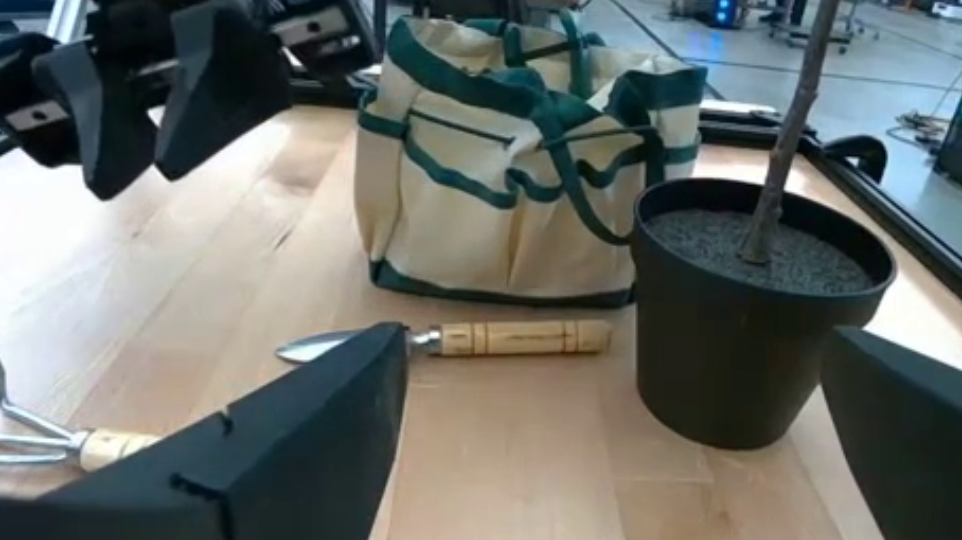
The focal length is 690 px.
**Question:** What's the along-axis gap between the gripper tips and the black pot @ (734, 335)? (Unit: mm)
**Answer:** 158 millimetres

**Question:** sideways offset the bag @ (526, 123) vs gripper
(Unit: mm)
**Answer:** left: 27 millimetres

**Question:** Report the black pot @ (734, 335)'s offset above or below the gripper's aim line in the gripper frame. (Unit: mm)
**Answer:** down: 81 millimetres

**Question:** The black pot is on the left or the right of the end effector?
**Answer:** right

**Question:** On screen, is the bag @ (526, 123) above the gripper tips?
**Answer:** yes

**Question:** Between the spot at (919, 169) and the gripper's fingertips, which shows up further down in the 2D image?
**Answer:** the gripper's fingertips

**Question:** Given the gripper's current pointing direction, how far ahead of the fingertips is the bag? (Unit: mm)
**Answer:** 235 millimetres

